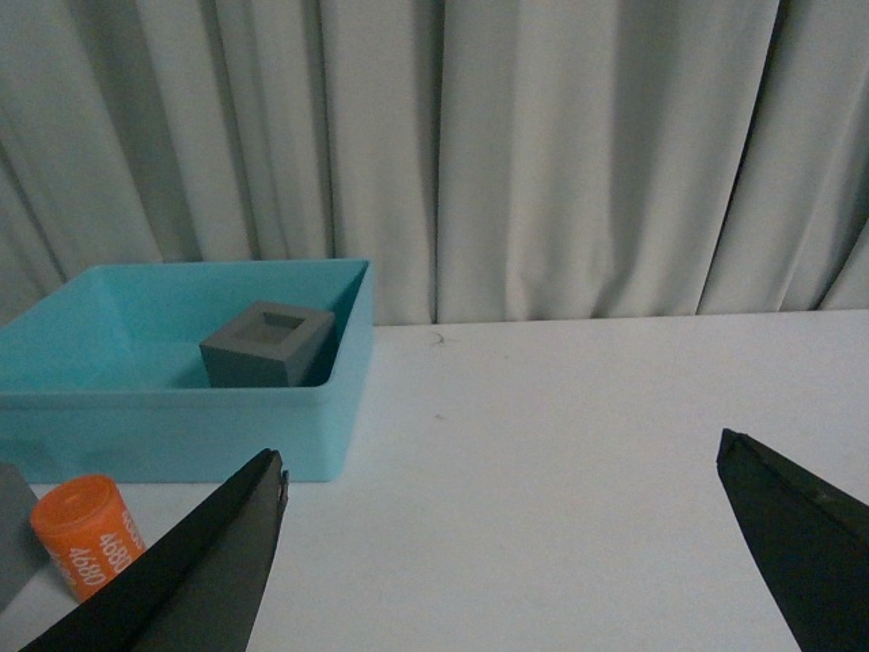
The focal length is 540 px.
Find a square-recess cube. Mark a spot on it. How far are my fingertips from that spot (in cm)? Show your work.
Where the fingertips would meet: at (477, 454), depth: about 10.0 cm
Square-recess cube: at (269, 342), depth: about 49.7 cm
Ahead = object depth - fingertip depth = 49.7 - 10.0 = 39.7 cm
Right of the fingertips: about -16.0 cm
Down from the fingertips: about -1.3 cm
Straight-line distance = sqrt(ahead^2 + right^2 + down^2) = sqrt(39.7^2 + (-16.0)^2 + (-1.3)^2) = 42.8 cm
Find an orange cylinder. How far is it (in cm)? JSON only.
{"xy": [87, 537], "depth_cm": 32.3}
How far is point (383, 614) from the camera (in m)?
0.35
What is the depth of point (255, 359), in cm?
46.8
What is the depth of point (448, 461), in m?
0.47
